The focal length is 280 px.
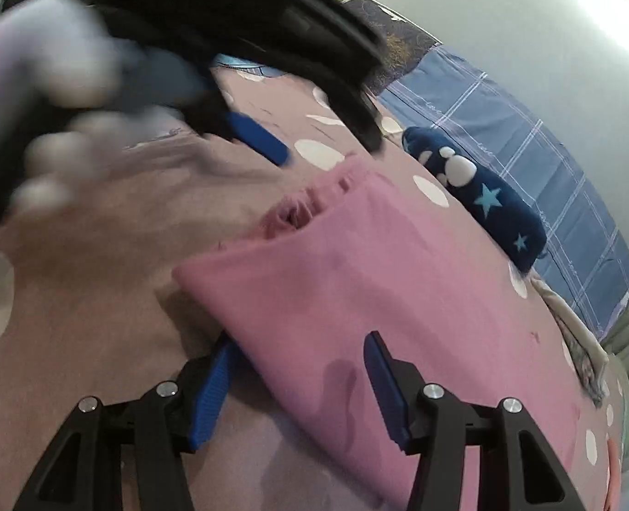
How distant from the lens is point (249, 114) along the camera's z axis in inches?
11.44

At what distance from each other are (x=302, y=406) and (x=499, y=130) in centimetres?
117.2

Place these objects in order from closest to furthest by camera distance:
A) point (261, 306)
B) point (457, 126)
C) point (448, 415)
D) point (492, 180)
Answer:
point (448, 415)
point (261, 306)
point (492, 180)
point (457, 126)

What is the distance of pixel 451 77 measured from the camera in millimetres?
887

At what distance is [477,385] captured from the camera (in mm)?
153

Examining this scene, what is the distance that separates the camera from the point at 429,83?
907mm

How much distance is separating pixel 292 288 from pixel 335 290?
0.025 m

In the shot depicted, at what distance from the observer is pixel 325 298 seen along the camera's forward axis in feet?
0.449

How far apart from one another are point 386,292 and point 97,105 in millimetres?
168

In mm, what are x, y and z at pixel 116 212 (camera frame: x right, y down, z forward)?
(-106, -24, 125)

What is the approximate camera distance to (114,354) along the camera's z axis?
0.083 metres

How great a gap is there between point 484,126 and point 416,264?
3.315ft

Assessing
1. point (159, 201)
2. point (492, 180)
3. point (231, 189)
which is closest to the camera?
point (159, 201)

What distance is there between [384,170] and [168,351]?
307 mm

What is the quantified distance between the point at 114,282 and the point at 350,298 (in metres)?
0.116

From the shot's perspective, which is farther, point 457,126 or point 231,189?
point 457,126

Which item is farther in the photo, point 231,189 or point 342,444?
point 231,189

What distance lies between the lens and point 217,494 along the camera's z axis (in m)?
0.066

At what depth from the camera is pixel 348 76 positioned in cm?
10.1

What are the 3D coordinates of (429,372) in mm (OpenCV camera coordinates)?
(65, 65, 139)

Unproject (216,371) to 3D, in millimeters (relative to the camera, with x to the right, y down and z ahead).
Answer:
(-33, 39, 85)

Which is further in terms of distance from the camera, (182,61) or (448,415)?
(182,61)

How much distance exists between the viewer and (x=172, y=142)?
18.7cm
